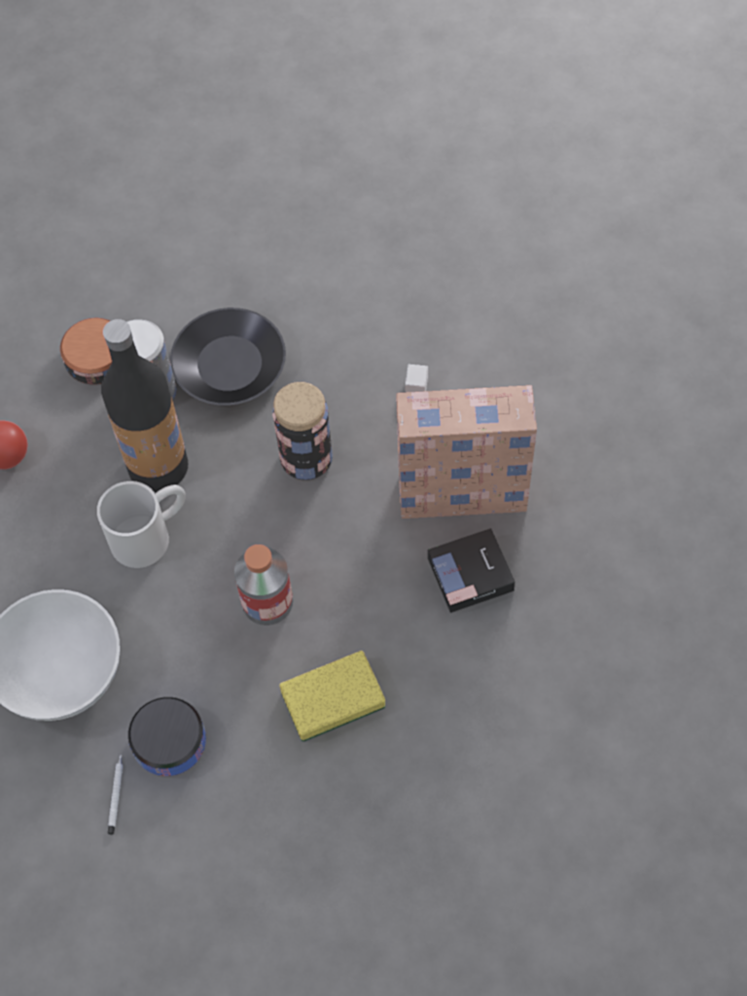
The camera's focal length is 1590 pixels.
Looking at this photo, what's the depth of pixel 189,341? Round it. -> 7 feet from the camera.
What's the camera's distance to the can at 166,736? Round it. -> The depth is 6 feet.
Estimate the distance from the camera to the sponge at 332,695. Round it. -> It's about 6 feet away.
